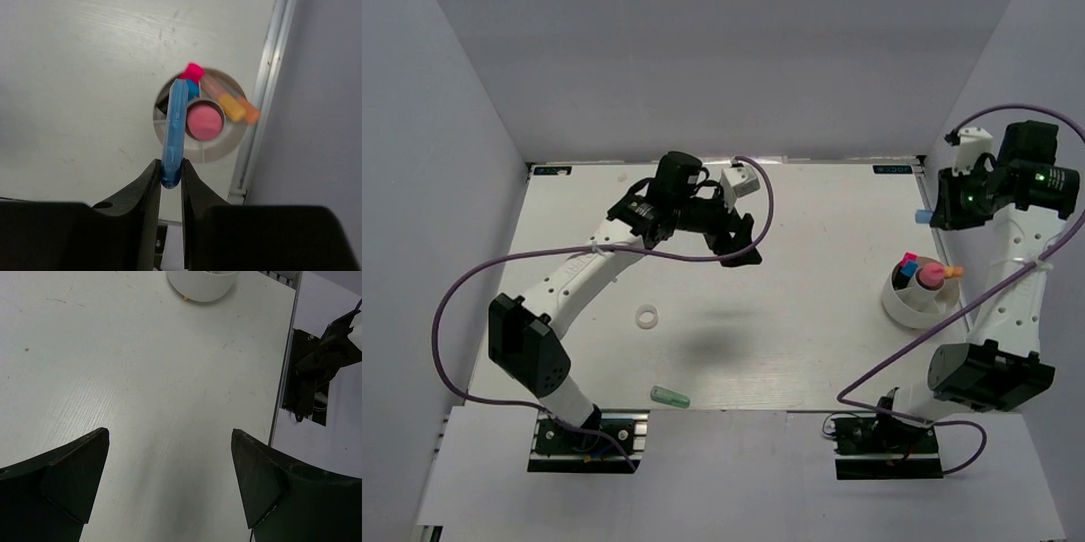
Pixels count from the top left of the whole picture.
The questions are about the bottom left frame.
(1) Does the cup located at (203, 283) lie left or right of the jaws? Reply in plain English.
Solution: Right, as far as I can tell.
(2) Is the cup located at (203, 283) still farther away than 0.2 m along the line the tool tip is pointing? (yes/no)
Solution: Yes.
